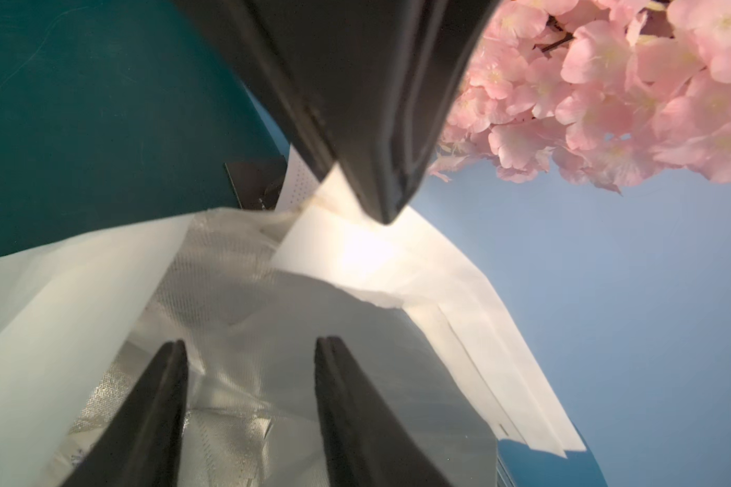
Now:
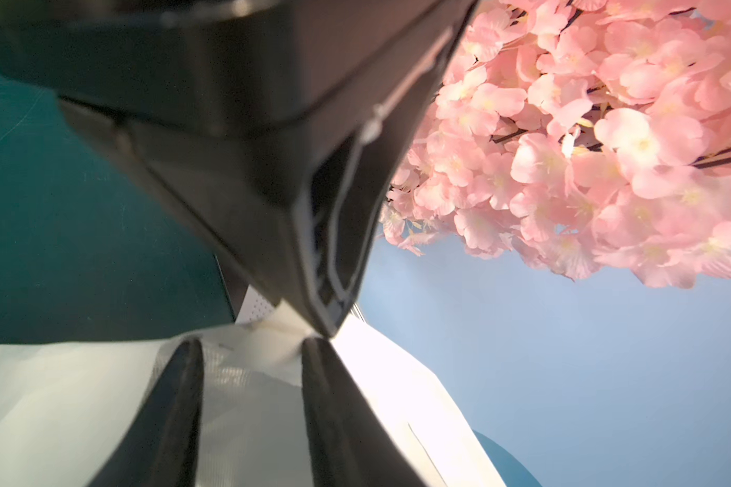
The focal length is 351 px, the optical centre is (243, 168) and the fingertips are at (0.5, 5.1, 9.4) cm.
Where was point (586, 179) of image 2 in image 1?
[650, 72]
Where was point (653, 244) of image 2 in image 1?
[728, 132]
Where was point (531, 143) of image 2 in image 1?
[588, 36]
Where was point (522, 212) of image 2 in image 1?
[569, 118]
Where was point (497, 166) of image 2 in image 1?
[543, 72]
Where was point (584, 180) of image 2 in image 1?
[647, 73]
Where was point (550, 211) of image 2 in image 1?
[600, 116]
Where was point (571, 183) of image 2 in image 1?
[633, 75]
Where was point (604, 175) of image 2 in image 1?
[674, 63]
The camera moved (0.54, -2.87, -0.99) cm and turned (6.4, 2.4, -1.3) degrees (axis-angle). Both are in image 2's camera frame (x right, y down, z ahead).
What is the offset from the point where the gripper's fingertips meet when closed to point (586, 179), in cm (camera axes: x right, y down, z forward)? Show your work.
Same point in image 1: (650, 72)
Lens distortion: small, but non-square pixels can throw off triangulation
Depth ≈ 21.4 cm
Right of the camera = (x - centre x) * depth / focal length = (586 - 243) * 21.4 / 351 = 20.9 cm
Down from the camera = (y - centre y) * depth / focal length = (179 - 168) * 21.4 / 351 = 0.7 cm
From the fingertips = (right, down, depth) - fingertips = (20.9, 0.7, 21.4) - (0.5, 5.1, 9.4) = (20.4, -4.4, 12.0) cm
If I closed now, would that point be between the fingertips? no
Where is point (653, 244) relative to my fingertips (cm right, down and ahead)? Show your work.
Same point in image 1: (728, 132)
Lens distortion: small, but non-square pixels can throw off triangulation
Depth ≈ 19.2 cm
Right of the camera ≈ 22.5 cm
Down from the camera ≈ 3.9 cm
From the fingertips = (right, down, depth) - fingertips = (22.5, 3.9, 19.2) - (0.5, 5.1, 9.4) = (22.0, -1.2, 9.8) cm
If I closed now, would that point be between the fingertips? no
